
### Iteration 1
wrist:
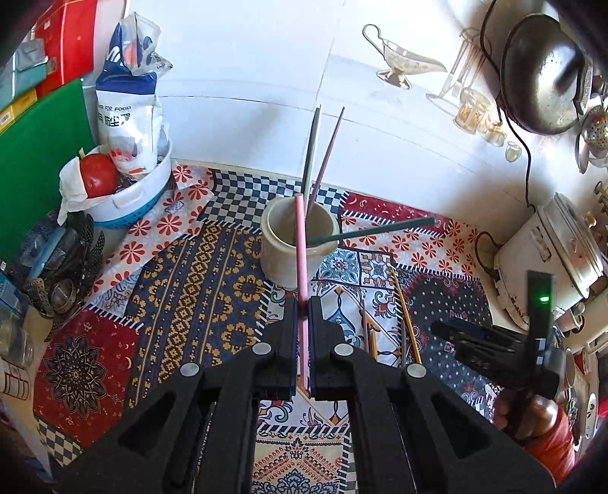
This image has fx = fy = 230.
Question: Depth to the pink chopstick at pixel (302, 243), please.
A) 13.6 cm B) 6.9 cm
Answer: A) 13.6 cm

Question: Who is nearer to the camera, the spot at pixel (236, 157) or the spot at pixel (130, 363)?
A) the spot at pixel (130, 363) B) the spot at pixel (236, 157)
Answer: A) the spot at pixel (130, 363)

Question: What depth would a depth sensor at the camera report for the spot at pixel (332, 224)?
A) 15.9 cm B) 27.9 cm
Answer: B) 27.9 cm


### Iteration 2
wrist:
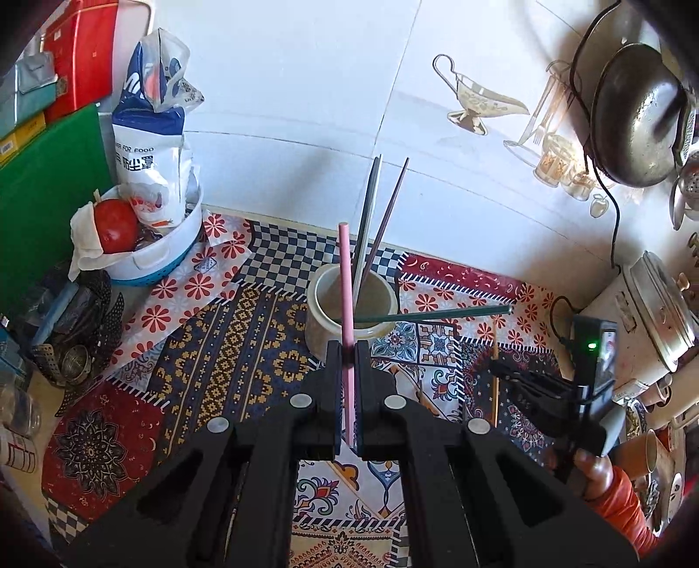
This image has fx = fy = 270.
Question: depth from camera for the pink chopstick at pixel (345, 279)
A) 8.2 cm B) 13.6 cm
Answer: B) 13.6 cm

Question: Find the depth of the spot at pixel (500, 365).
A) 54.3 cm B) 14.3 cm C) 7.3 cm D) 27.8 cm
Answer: D) 27.8 cm


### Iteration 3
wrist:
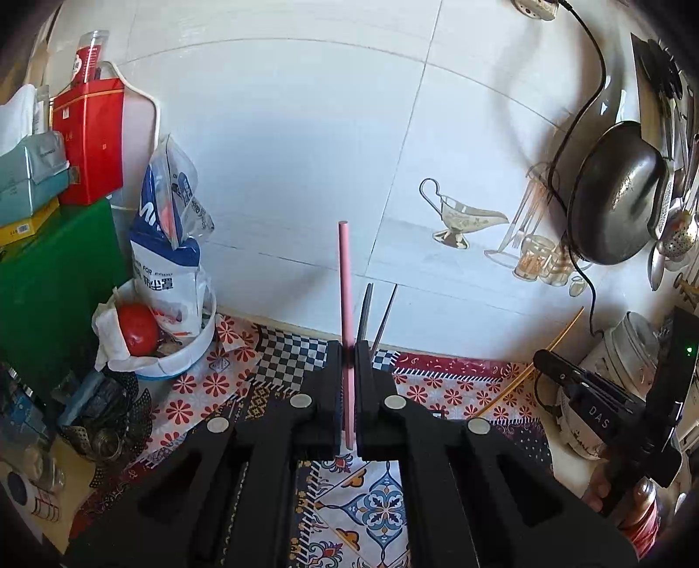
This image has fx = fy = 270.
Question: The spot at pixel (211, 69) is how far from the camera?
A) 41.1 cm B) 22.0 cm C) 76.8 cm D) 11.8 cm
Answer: B) 22.0 cm

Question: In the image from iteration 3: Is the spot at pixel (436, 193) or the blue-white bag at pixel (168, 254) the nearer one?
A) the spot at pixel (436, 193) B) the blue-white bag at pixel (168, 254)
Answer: B) the blue-white bag at pixel (168, 254)

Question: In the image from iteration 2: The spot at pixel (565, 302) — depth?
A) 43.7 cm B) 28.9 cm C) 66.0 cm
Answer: A) 43.7 cm

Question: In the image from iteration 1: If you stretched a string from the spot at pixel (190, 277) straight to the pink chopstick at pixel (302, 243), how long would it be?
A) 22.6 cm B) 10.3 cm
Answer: A) 22.6 cm

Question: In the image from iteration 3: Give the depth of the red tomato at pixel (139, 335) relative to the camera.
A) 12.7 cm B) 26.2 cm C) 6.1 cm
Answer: B) 26.2 cm

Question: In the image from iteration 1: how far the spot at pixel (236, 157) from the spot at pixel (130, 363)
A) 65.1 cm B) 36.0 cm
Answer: B) 36.0 cm

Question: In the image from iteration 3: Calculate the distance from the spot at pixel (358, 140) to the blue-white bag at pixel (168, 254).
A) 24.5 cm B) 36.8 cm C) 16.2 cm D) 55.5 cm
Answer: A) 24.5 cm

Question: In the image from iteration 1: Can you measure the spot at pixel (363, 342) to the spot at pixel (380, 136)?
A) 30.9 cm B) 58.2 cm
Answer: A) 30.9 cm

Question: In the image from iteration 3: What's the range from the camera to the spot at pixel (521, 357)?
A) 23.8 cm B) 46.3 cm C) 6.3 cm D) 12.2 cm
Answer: B) 46.3 cm

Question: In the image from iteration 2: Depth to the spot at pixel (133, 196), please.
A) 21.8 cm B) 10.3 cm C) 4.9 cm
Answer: A) 21.8 cm

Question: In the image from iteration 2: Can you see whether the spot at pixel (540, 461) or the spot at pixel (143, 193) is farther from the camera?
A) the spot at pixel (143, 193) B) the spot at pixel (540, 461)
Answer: B) the spot at pixel (540, 461)

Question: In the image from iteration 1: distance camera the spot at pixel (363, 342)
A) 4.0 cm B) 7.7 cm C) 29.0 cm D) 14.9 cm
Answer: C) 29.0 cm

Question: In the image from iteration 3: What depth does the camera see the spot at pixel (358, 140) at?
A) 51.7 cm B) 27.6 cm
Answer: B) 27.6 cm

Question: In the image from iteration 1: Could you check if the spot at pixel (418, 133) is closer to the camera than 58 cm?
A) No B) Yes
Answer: B) Yes

